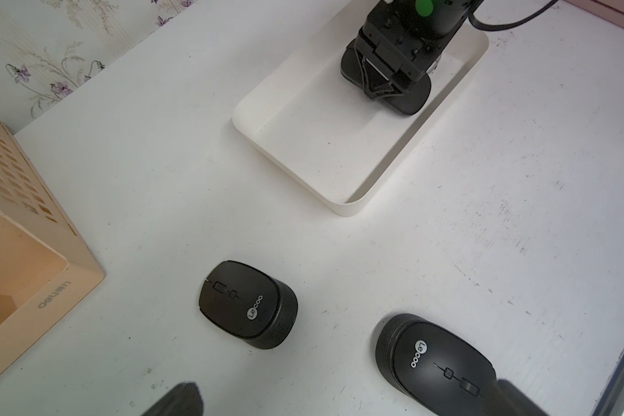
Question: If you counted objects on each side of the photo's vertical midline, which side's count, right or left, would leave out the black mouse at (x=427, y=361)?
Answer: left

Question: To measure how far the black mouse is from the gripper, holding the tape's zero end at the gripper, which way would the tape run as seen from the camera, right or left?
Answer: right

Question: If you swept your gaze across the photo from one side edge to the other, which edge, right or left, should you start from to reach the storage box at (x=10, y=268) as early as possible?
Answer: left

